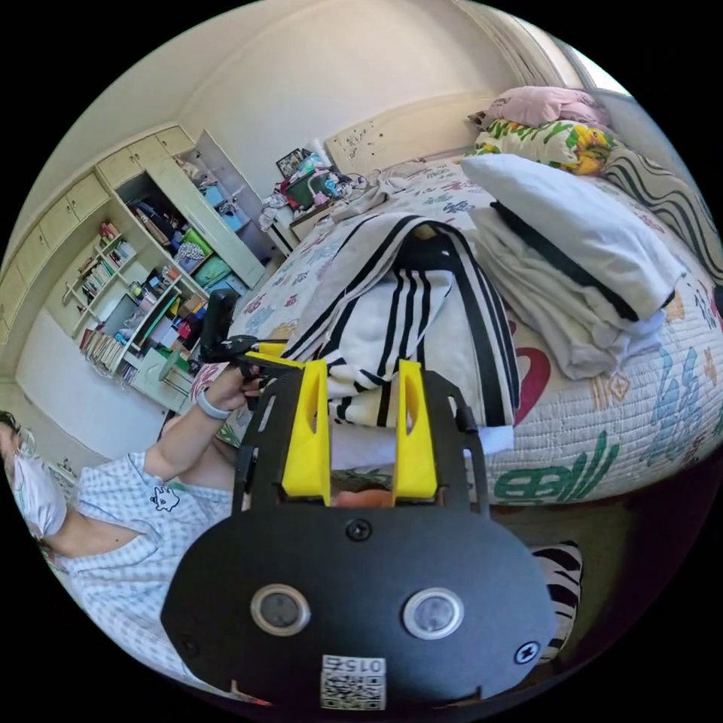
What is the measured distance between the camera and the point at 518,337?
19.2 cm

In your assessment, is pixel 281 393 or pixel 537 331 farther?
pixel 537 331

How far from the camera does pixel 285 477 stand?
2.40 inches

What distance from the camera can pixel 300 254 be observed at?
0.847 meters

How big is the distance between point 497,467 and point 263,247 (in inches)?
122.89

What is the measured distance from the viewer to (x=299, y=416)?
0.081m

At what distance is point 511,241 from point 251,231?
9.791ft

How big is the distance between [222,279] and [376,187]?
201.5 cm

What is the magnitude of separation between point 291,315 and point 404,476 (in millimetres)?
476

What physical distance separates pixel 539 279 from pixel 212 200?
305.6 centimetres

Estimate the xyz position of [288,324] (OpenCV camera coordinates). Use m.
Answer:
(-0.160, -0.094, 0.454)

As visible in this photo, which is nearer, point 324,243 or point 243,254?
point 324,243

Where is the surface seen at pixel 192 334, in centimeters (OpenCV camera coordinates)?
(-183.2, -34.3, 187.5)

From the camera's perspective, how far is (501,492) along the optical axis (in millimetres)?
170

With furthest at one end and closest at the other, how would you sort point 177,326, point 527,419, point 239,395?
point 177,326 > point 239,395 > point 527,419

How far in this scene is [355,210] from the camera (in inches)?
30.34

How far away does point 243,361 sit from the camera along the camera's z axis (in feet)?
0.843

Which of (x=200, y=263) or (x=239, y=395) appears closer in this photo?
(x=239, y=395)

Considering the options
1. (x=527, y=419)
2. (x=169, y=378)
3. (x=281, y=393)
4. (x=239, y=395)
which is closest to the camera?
(x=281, y=393)

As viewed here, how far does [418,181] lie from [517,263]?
1.041 metres

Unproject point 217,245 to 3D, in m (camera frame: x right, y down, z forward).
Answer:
(-1.526, -1.288, 1.741)

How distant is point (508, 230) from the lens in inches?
7.49

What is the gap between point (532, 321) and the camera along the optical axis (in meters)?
0.177
